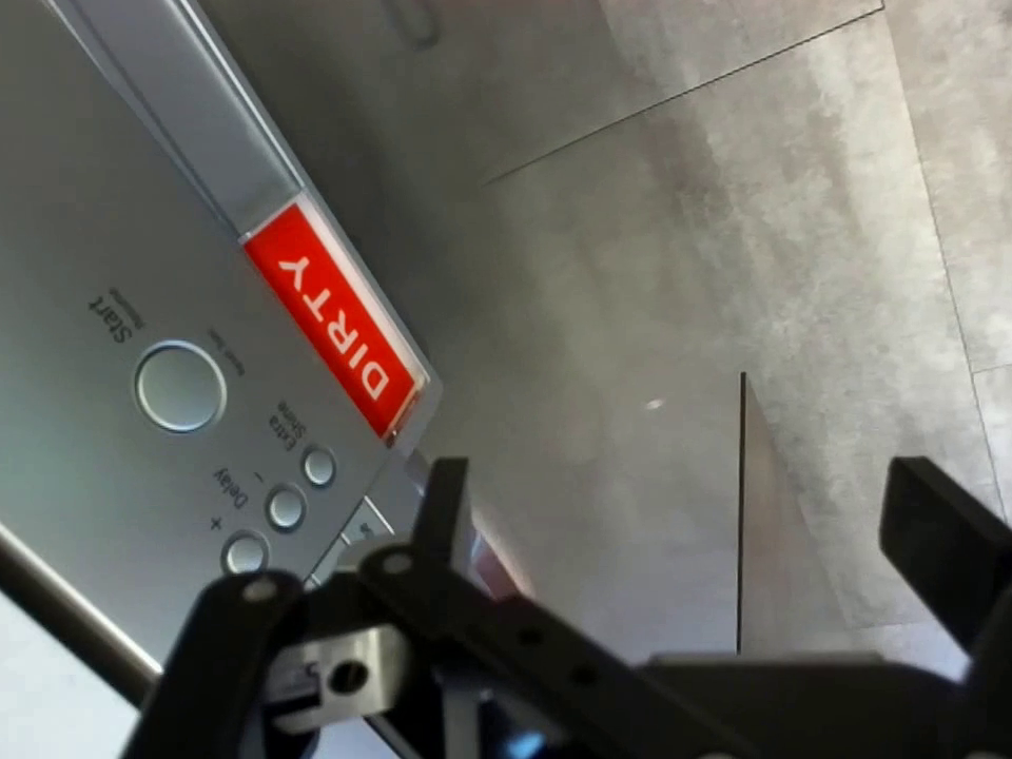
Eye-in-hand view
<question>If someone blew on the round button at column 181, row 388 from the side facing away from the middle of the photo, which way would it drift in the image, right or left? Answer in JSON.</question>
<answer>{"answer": "right"}</answer>
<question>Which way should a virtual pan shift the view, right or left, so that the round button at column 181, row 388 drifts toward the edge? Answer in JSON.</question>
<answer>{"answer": "right"}</answer>
